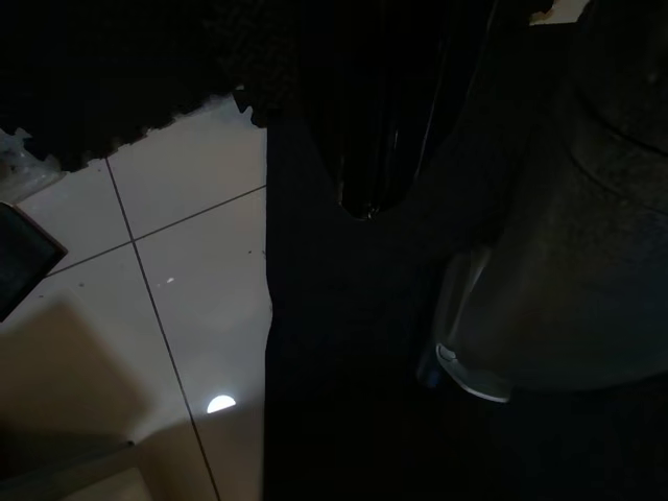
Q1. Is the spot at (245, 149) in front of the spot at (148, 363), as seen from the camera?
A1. No.

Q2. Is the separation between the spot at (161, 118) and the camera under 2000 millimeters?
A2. Yes.

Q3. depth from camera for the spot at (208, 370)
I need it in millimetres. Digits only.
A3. 614

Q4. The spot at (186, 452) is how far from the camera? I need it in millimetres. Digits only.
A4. 584

